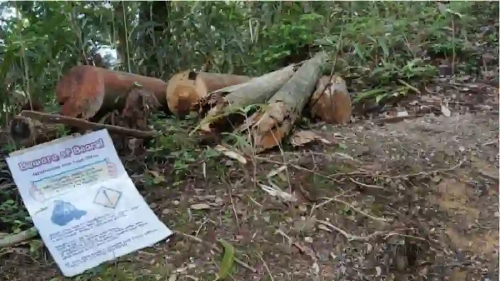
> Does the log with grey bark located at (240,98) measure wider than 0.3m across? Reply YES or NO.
NO
